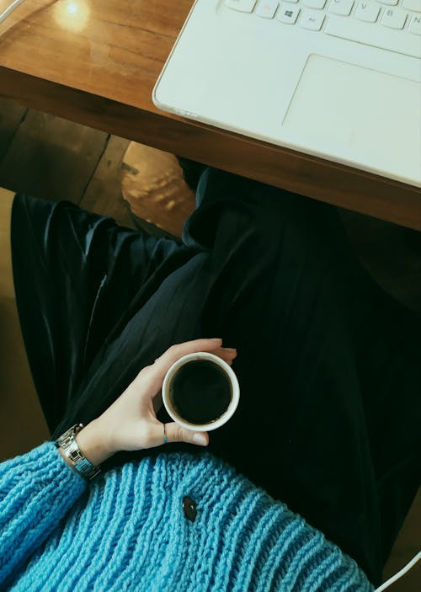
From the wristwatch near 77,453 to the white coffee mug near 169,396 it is 5.1 in.
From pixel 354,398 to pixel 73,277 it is 14.3 in.
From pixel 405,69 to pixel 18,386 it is 21.7 in.
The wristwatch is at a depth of 32.2 in.
